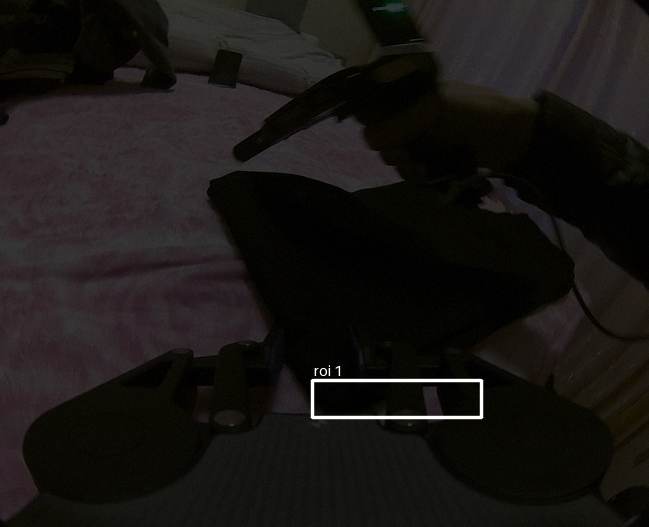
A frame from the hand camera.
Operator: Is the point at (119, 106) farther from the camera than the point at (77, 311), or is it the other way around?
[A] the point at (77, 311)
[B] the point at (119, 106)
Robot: B
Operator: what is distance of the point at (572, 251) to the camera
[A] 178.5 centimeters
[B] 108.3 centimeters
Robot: B
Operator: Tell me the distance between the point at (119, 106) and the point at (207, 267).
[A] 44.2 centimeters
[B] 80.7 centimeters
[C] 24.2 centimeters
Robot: A
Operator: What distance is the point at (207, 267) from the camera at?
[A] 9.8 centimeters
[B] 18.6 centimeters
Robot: B
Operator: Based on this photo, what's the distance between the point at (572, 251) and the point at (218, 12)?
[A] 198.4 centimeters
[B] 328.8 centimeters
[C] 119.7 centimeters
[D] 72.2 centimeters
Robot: A
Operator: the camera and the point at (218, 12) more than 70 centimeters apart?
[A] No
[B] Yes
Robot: B
